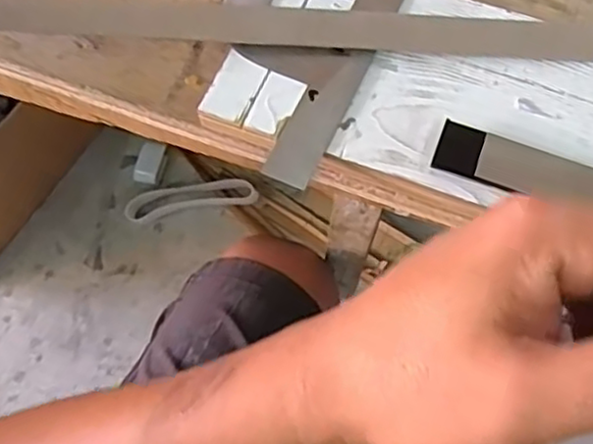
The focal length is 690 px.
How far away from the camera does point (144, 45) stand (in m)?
0.39

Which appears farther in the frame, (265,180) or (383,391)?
(265,180)

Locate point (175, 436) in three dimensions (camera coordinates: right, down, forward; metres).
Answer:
(-0.040, 0.072, 0.250)

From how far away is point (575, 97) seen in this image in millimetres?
348

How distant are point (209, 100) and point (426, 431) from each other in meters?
0.21

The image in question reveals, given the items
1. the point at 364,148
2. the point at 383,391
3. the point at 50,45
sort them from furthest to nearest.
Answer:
the point at 50,45
the point at 364,148
the point at 383,391

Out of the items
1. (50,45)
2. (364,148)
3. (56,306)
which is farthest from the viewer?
(56,306)

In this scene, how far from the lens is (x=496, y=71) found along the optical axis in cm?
35.3

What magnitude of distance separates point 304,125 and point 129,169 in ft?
2.89

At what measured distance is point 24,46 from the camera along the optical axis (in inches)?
15.35

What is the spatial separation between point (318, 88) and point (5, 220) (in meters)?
0.88

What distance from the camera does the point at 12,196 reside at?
1.09 metres

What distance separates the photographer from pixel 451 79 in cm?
35.3

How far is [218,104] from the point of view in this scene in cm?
35.3

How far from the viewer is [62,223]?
116.0cm

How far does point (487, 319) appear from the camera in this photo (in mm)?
196

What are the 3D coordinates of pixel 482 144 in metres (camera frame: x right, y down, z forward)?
(0.092, -0.038, 0.330)

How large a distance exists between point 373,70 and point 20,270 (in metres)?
0.91

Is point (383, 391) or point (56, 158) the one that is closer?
point (383, 391)

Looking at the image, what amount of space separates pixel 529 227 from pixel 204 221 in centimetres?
97.3

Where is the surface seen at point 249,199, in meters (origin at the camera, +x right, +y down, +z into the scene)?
(-0.072, -0.039, 1.126)

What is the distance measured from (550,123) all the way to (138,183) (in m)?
0.92
